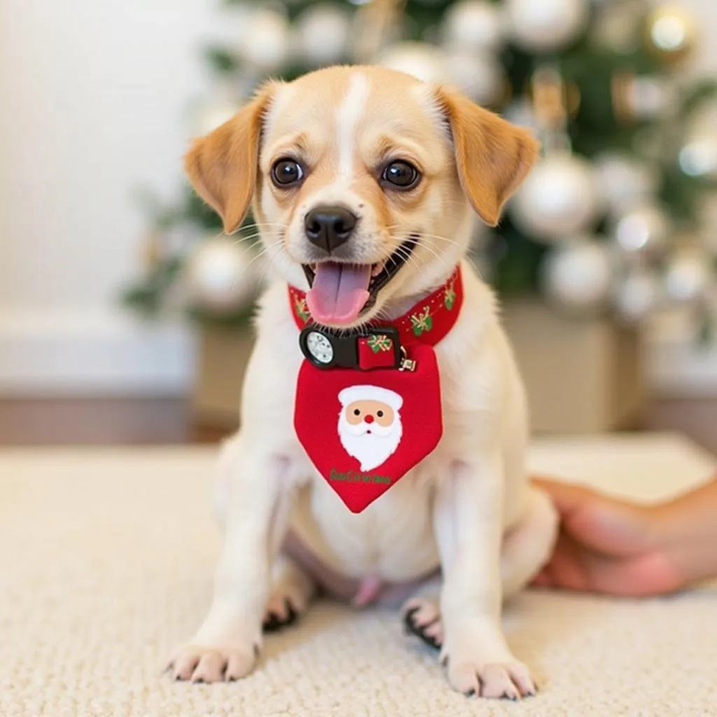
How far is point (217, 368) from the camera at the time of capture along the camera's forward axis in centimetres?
326

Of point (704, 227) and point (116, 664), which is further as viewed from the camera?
point (704, 227)

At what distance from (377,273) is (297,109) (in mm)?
242

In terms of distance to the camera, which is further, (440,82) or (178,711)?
(440,82)

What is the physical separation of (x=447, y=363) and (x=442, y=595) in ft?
0.98

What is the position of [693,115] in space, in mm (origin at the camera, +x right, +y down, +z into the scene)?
(1094, -792, 3277)

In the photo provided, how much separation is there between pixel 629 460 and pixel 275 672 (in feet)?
4.97

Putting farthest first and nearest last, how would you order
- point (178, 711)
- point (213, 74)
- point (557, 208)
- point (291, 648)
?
point (213, 74) > point (557, 208) > point (291, 648) > point (178, 711)

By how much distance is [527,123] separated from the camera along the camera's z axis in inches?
111

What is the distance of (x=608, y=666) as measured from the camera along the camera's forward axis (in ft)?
4.26

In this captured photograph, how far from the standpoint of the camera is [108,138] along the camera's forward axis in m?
3.65

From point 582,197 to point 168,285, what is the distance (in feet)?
4.66

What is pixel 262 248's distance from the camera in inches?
52.7

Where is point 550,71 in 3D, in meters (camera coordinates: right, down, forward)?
(0.54, -0.81, 2.83)

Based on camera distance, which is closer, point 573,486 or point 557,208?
point 573,486

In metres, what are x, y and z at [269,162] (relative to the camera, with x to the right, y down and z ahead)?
(-0.11, -0.25, 1.29)

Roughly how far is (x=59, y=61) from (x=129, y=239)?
0.67 m

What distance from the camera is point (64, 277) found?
12.2 feet

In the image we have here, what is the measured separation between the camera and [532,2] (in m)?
2.69

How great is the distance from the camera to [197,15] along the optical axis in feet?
11.7

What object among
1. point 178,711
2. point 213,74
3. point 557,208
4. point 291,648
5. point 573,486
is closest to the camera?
point 178,711

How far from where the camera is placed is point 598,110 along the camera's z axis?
2.95 m

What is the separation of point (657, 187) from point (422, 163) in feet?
6.87
